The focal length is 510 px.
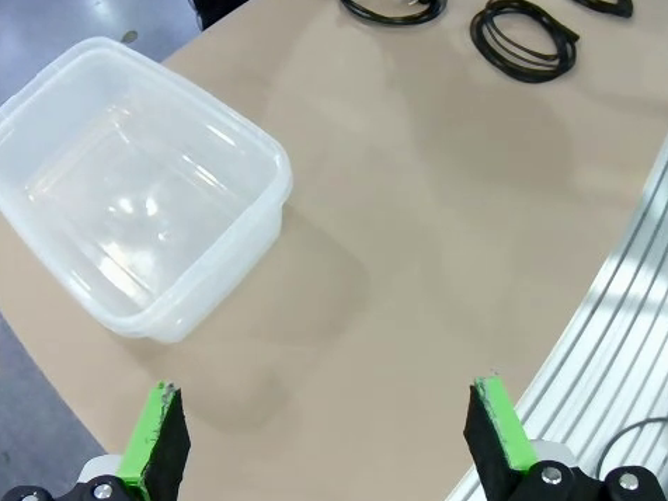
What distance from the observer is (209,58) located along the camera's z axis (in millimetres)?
637

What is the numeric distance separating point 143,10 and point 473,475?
2284 millimetres

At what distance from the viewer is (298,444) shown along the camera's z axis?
0.427 meters

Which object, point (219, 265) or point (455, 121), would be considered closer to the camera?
point (219, 265)

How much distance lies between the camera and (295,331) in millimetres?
472

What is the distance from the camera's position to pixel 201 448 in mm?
424

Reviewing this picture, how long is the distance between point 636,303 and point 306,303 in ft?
1.564

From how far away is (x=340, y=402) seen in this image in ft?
1.453

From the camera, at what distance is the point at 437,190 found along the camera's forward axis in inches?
21.21

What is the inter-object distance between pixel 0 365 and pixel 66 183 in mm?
1189

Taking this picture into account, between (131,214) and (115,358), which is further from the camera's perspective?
(131,214)

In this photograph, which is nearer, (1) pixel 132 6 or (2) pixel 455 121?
(2) pixel 455 121

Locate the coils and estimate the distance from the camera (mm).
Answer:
(524, 34), 655 mm

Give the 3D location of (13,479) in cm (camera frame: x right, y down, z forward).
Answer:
(-95.8, 67.9, 119.6)

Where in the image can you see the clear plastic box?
(134, 190)

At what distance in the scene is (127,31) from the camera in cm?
198.8

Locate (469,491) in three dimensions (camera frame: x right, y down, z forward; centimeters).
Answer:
(16.0, 28.1, 53.5)

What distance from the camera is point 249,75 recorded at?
620 mm

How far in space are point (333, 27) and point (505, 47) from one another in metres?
0.241
